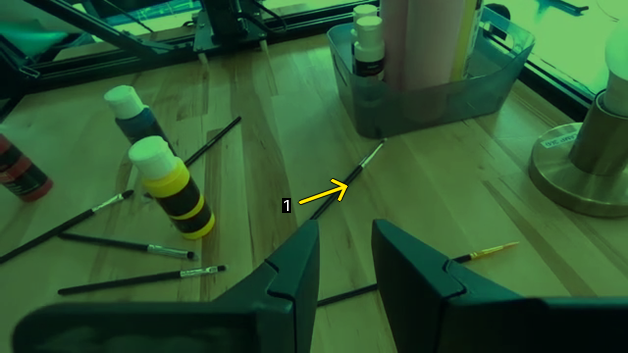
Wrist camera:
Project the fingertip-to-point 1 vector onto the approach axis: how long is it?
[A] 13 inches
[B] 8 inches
[B]
